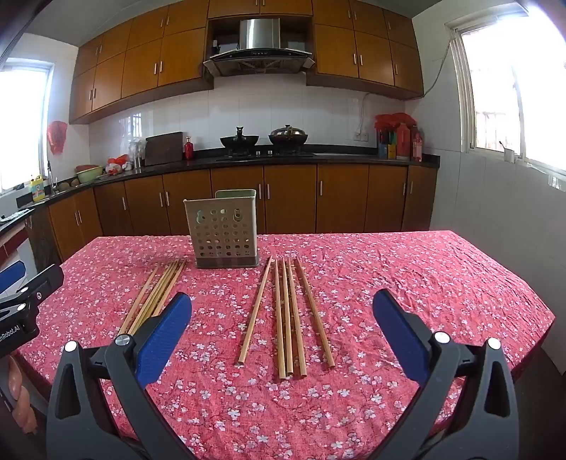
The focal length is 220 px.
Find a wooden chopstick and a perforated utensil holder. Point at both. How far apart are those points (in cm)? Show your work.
Wooden chopstick: pixel (260, 293), depth ≈ 34.4 cm
Perforated utensil holder: pixel (223, 221), depth ≈ 38.7 cm
Difference in the image plane ≈ 13.9 cm
Depth difference = 38.7 − 34.4 = 4.3 cm
Distance = √(difference in the image plane² + depth difference²) = √(13.9² + 4.3²) = 14.5 cm
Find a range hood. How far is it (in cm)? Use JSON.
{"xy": [260, 53], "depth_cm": 125.0}
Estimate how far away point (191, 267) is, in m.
0.43
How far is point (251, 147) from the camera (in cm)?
165.7
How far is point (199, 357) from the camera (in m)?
0.22
